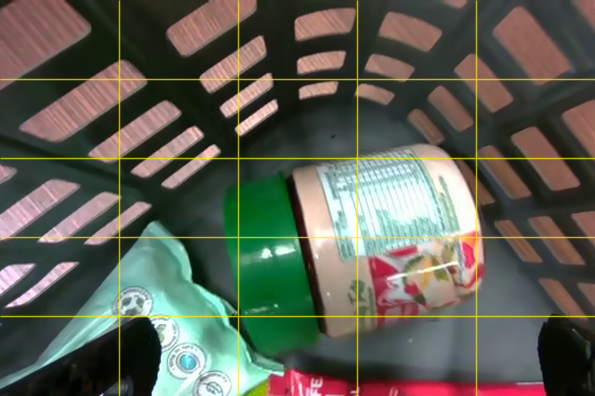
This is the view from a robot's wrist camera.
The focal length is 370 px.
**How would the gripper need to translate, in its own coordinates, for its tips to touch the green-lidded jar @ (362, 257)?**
0.4 centimeters right, 0.9 centimeters up and 2.3 centimeters forward in the hand's frame.

